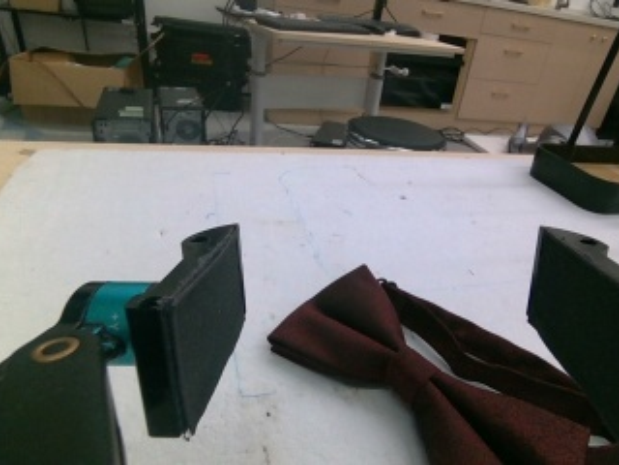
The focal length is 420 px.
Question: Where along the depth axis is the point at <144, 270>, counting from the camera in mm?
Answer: The point at <144, 270> has a depth from the camera of 222 mm.

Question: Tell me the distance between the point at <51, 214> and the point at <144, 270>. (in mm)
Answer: The segment joining the point at <51, 214> and the point at <144, 270> has a length of 84 mm.

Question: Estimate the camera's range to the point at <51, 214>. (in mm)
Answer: The z-distance from the camera to the point at <51, 214> is 260 mm.

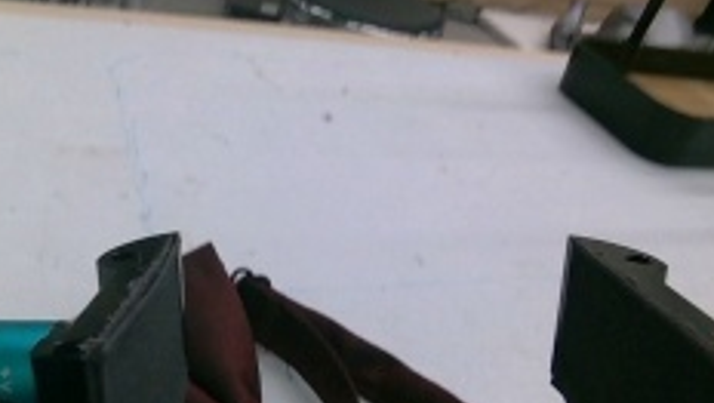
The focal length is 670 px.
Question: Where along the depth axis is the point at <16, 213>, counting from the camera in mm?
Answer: The point at <16, 213> has a depth from the camera of 200 mm.

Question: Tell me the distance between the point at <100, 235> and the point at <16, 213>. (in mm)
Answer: The segment joining the point at <100, 235> and the point at <16, 213> has a length of 27 mm.

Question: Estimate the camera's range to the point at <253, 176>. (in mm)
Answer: The z-distance from the camera to the point at <253, 176> is 251 mm.

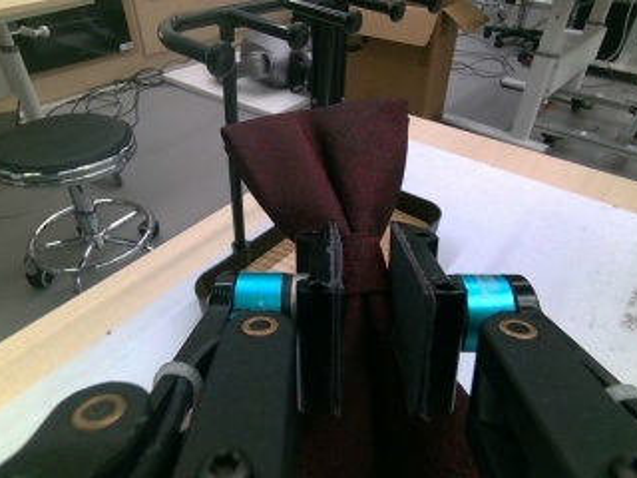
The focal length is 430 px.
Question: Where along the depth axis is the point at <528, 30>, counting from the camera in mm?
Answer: The point at <528, 30> has a depth from the camera of 3217 mm.

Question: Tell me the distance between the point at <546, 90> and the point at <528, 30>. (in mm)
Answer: The segment joining the point at <546, 90> and the point at <528, 30> has a length of 1850 mm.

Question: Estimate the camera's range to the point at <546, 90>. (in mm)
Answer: The z-distance from the camera to the point at <546, 90> is 1768 mm.

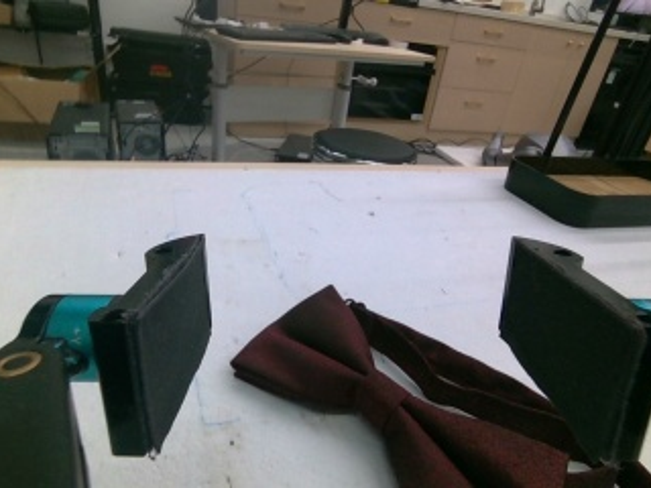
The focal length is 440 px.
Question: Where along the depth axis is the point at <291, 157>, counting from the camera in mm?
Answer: The point at <291, 157> has a depth from the camera of 2216 mm.

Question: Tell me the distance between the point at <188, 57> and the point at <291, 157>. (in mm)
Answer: The segment joining the point at <188, 57> and the point at <291, 157> has a length of 735 mm.

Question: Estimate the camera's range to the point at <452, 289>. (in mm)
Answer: The z-distance from the camera to the point at <452, 289> is 261 mm.

